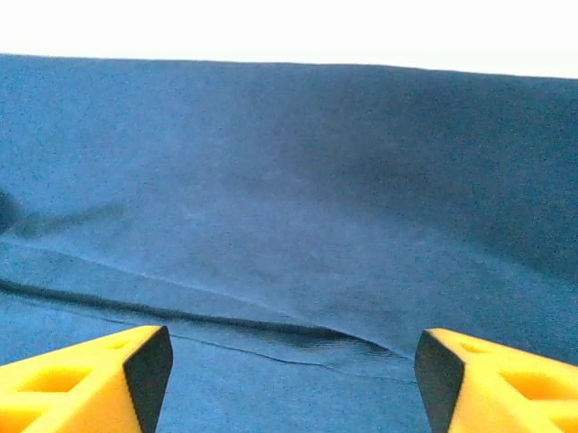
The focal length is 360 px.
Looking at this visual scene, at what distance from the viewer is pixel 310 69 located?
0.131 m

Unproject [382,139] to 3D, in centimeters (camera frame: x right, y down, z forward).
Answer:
(3.3, -2.7, 12.5)

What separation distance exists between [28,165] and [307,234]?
152 millimetres

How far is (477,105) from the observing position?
11.2cm

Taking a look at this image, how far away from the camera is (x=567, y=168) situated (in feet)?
0.345

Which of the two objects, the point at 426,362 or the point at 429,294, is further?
the point at 429,294

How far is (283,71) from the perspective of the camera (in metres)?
0.135

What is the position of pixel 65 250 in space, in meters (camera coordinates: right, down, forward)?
(-0.112, 0.017, 0.179)

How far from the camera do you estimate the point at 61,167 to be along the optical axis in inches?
6.98

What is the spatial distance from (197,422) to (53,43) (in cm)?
19.6

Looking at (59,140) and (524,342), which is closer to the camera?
(524,342)

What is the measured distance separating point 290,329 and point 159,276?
0.066 metres

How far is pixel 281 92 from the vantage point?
13.6 cm

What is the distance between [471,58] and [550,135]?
1.36 inches

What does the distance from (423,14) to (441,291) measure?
0.309ft

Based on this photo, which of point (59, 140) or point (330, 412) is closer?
point (330, 412)

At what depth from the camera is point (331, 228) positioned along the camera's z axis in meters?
0.139

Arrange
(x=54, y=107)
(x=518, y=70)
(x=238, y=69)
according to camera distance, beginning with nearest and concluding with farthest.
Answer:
1. (x=518, y=70)
2. (x=238, y=69)
3. (x=54, y=107)

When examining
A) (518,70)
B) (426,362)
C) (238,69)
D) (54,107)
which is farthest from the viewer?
(54,107)

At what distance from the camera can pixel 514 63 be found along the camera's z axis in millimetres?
112

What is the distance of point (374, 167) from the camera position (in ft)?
0.418

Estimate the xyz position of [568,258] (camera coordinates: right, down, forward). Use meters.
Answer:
(0.084, 0.013, 0.108)

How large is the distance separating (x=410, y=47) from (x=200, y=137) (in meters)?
0.087
